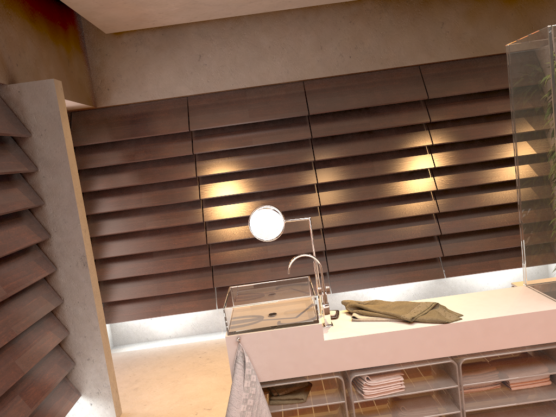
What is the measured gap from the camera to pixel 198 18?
3.59m

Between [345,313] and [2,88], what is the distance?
218cm

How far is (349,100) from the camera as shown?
155 inches

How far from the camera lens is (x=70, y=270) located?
2737mm

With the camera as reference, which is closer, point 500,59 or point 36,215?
point 36,215

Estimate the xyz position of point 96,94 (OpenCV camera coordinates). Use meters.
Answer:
(-1.49, -0.94, 3.95)

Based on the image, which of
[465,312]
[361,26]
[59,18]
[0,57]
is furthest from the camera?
[361,26]

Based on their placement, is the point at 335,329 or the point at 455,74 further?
the point at 455,74

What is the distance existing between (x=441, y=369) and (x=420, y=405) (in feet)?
0.65

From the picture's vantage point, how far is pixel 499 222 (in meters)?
4.07

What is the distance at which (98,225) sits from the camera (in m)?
4.04

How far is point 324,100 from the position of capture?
3958 mm

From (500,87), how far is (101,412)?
3760mm

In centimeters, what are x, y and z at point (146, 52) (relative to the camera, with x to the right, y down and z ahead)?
(-107, -126, 391)

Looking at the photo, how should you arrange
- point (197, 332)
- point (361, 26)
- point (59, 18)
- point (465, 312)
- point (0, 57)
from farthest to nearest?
point (197, 332), point (361, 26), point (59, 18), point (0, 57), point (465, 312)

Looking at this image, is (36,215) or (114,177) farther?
(114,177)

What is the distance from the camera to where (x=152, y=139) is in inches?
158

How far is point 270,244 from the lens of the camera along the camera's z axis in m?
4.10

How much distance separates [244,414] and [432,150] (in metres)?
2.82

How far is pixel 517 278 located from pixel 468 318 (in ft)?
8.26

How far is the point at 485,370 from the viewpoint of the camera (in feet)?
7.37

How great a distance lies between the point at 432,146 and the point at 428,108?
0.32 meters

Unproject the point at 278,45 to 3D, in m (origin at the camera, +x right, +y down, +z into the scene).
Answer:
(0.00, -1.33, 3.93)
